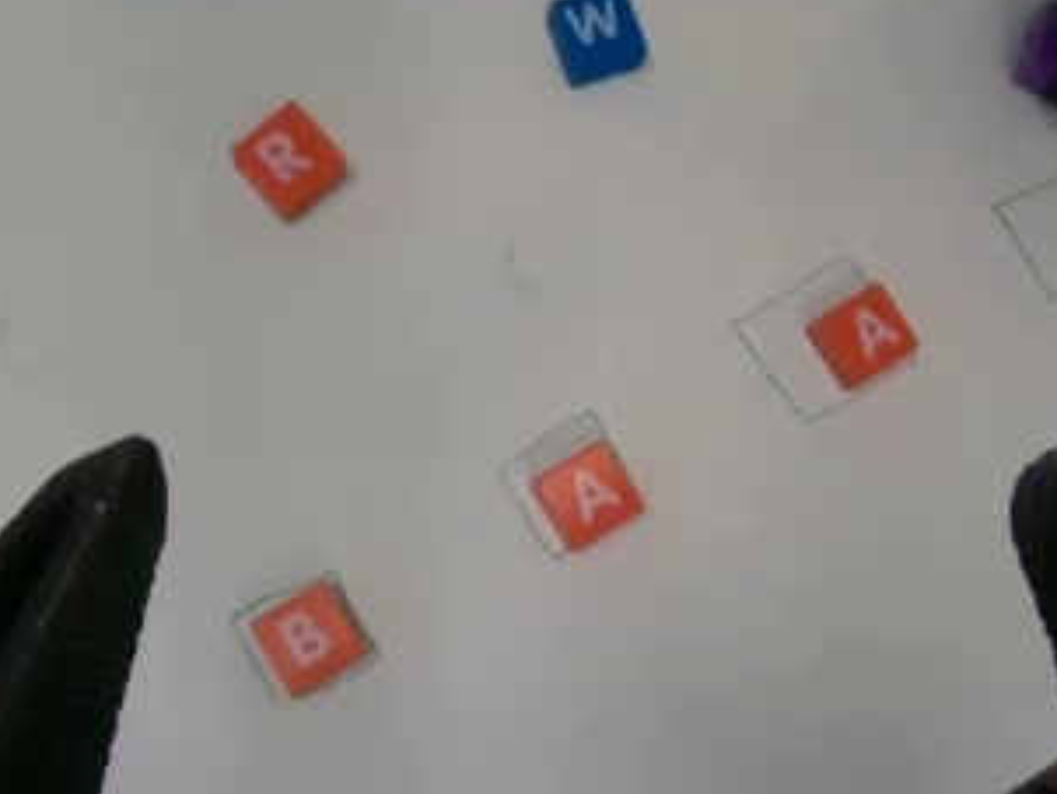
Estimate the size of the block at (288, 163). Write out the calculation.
Real size ≈ 3.3 cm
Edges: (257, 191), (325, 130)
Size in the image = √((325 − 257)² + (191 − 130)²) = 91 px
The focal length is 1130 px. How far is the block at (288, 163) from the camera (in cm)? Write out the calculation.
Depth = focal length × real size / size in the image = 1130 × 3.3 / 91 = 41.0 cm
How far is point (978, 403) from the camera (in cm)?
44.3
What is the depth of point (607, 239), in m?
0.432
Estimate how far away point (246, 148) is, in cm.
40.3
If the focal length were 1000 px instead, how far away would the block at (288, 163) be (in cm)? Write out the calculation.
Depth = focal length × real size / size in the image = 1000 × 3.3 / 91 = 36.3 cm
